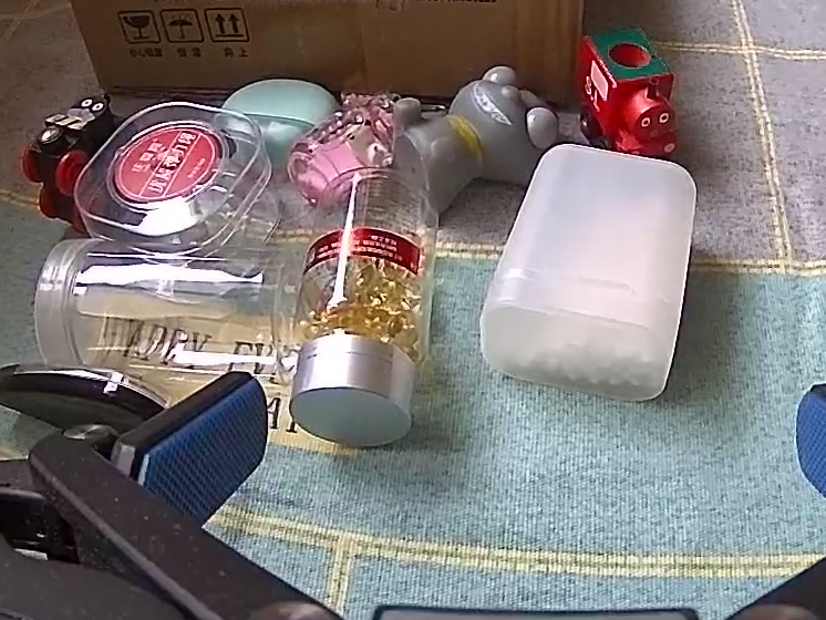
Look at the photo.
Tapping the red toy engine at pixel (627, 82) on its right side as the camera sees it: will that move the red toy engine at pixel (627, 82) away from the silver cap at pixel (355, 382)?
no
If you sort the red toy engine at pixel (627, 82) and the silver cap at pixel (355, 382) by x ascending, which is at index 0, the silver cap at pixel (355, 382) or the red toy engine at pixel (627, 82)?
the silver cap
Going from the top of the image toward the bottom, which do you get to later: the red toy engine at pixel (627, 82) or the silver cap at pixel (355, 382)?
the silver cap
